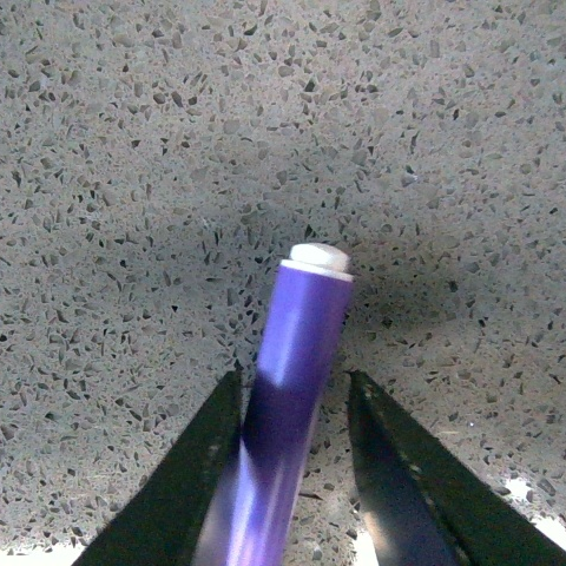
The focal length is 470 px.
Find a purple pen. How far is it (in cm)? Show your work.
Pixel: (245, 527)
Endpoints: (250, 401), (315, 421)
Apparent size = √((315 − 250)² + (421 − 401)²) = 68 px
Real size ≈ 1.4 cm
Distance from the camera = focal length × real size / apparent size = 470 × 1.4 / 68 = 9.7 cm
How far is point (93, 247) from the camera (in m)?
0.107
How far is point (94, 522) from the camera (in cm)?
11.0
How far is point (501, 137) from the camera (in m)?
0.102
